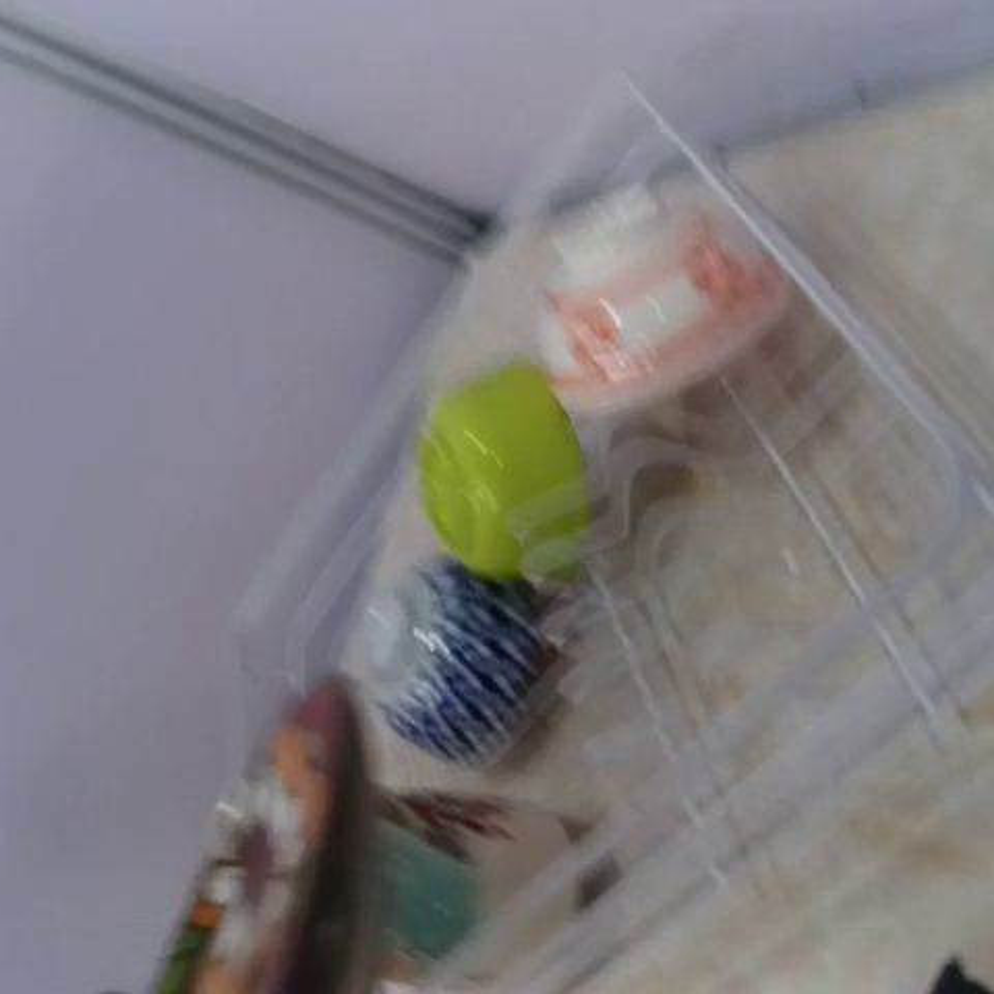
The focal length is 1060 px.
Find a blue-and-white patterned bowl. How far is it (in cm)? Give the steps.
Pixel: (458, 647)
Edges: (372, 635), (531, 685)
Size in pixels = √((531 − 372)² + (685 − 635)²) = 167 px
Physical size ≈ 8.7 cm
Distance = focal length × physical size ÷ size in pixels = 1060 × 8.7 ÷ 167 = 55.2 cm
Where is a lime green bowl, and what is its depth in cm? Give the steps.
Pixel: (500, 446)
Edges: (458, 388), (537, 545)
Size in pixels = √((537 − 458)² + (545 − 388)²) = 176 px
Physical size ≈ 8.5 cm
Distance = focal length × physical size ÷ size in pixels = 1060 × 8.5 ÷ 176 = 51.2 cm
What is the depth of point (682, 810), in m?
0.443
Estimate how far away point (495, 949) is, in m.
0.414
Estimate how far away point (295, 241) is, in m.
0.789
